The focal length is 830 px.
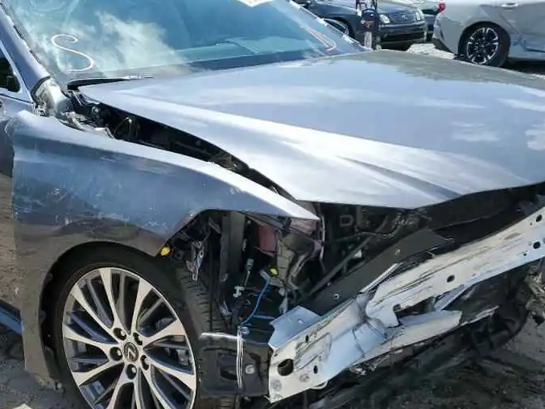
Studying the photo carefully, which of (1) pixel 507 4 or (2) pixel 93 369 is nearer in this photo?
(2) pixel 93 369

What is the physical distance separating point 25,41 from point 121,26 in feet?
1.46

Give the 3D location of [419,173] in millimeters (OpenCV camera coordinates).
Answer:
(421, -88, 2444)

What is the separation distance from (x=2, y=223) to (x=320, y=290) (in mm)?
1407

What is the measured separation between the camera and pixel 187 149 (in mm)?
2808

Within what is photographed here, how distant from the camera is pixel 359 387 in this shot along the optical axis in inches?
111

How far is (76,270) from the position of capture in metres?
2.91

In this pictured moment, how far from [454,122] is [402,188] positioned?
0.50 metres

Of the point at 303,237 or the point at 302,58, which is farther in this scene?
the point at 302,58

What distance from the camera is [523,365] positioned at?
3667 millimetres

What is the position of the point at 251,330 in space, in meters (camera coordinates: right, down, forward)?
(-0.06, 0.38, 2.47)

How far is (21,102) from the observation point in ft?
10.3

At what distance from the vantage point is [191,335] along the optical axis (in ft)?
8.63

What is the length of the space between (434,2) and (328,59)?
45.8 feet

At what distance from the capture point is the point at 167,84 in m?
3.10

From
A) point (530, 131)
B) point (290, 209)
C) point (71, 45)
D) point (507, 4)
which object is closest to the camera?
point (290, 209)

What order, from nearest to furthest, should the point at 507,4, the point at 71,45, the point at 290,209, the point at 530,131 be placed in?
the point at 290,209, the point at 530,131, the point at 71,45, the point at 507,4

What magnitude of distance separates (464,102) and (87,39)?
1517 millimetres

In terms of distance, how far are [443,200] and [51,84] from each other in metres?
1.57

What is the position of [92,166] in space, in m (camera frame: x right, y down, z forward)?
(-0.60, -0.13, 2.75)

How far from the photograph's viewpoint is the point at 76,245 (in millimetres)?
2827

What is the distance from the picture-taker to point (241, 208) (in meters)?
2.36

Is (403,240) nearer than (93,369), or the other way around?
(403,240)
